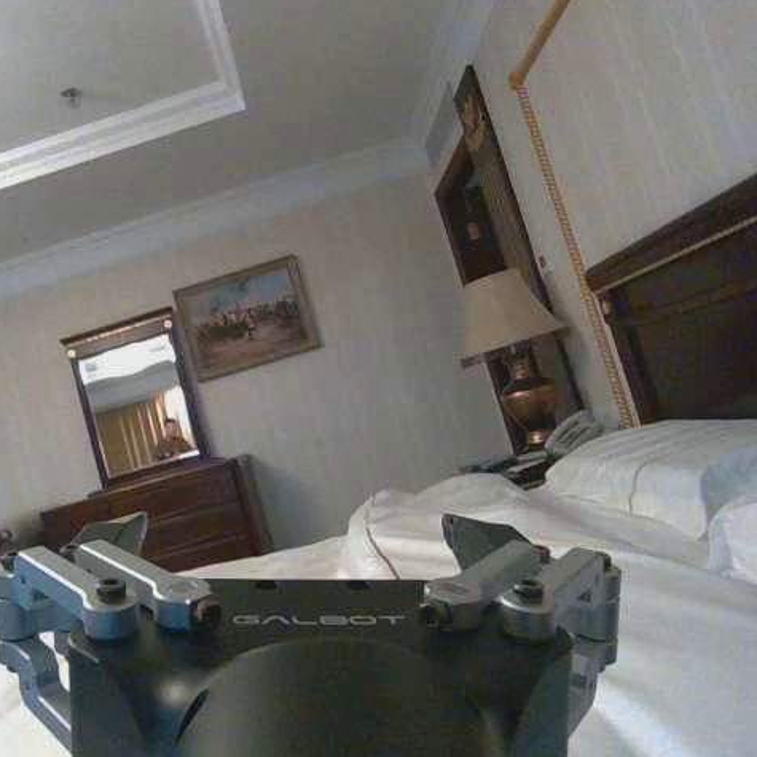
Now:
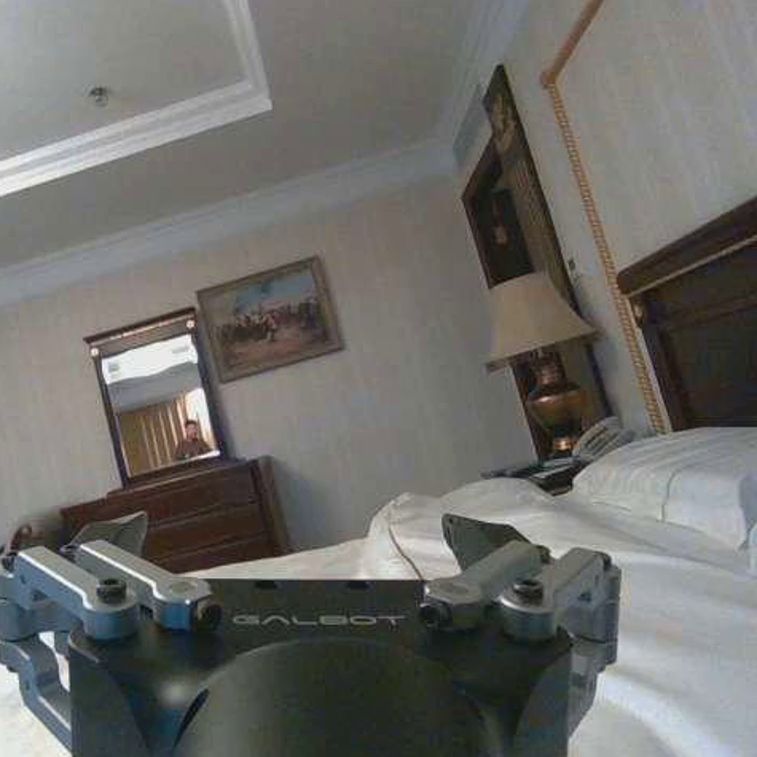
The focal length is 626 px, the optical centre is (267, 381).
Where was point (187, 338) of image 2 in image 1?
[164, 338]
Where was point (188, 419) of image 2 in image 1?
[168, 418]
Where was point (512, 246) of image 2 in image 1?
[485, 243]
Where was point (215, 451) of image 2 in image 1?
[195, 451]
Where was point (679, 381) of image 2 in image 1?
[646, 375]
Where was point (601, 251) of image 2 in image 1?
[570, 248]
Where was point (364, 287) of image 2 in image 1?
[340, 285]
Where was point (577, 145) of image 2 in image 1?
[545, 145]
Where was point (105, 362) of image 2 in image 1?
[82, 363]
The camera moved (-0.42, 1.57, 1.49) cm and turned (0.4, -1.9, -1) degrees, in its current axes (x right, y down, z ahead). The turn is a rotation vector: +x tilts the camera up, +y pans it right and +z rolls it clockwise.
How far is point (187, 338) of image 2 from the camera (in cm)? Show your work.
Match in image 1: (164, 338)
Lens distortion: small
Without the rotation = (164, 338) rotated by (-0.4, 1.9, 1) degrees = (186, 341)
Parallax in y = 341 - 338 = 3 px, too small to triangulate
Depth by eye ≈ 385.9 cm
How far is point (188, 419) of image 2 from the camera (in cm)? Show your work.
Match in image 1: (168, 418)
Lens distortion: small
Without the rotation = (168, 418) rotated by (-0.4, 1.9, 1) degrees = (188, 421)
Parallax in y = 421 - 419 = 2 px, too small to triangulate
Depth by eye ≈ 382.7 cm
